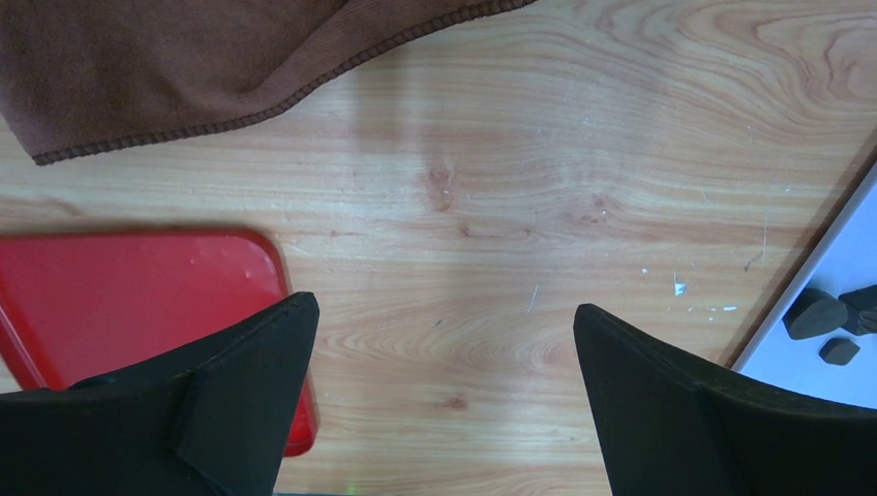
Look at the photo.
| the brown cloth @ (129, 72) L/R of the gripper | left |
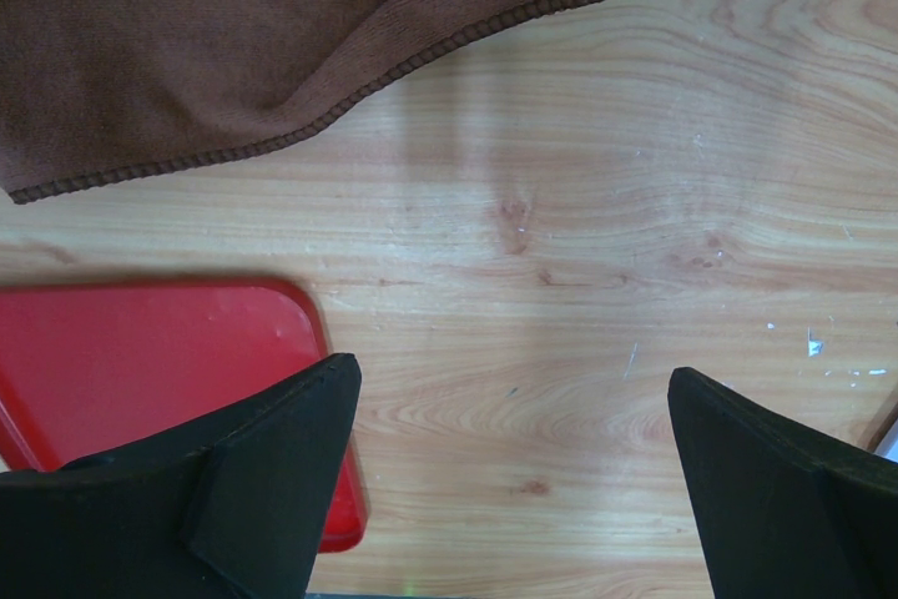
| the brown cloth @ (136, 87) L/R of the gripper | left |
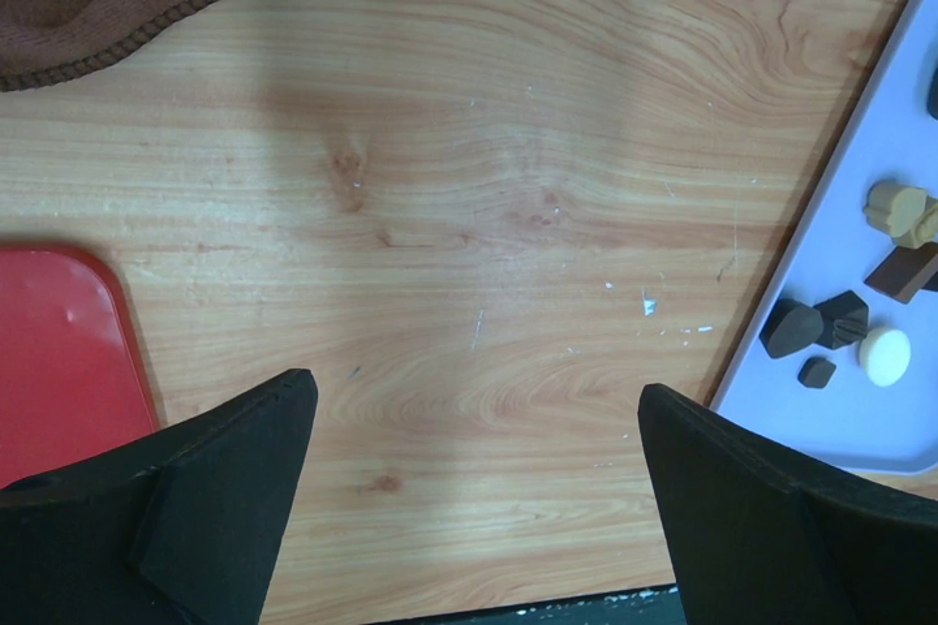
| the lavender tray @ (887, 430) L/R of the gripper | right |
